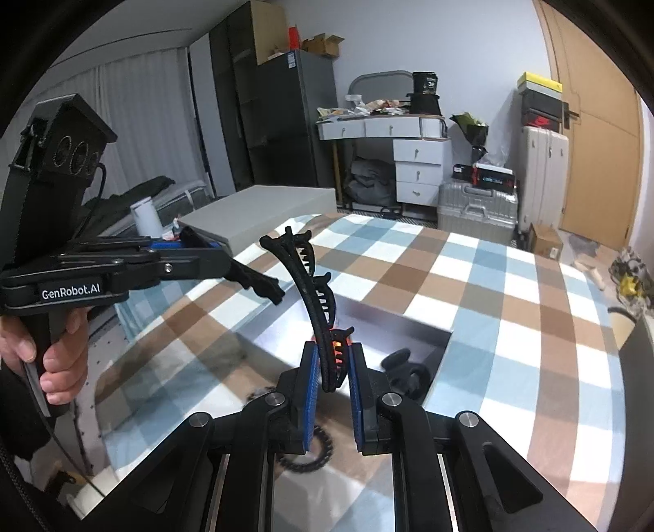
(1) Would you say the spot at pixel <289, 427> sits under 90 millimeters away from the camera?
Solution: yes
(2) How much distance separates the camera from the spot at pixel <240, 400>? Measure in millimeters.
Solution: about 233 millimeters
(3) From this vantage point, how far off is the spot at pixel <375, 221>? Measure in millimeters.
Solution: about 572 millimeters
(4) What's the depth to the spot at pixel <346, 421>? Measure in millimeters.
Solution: about 194 millimeters
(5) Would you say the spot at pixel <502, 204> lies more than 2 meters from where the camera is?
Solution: no
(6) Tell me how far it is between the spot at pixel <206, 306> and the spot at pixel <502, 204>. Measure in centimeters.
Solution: about 137.3 centimeters
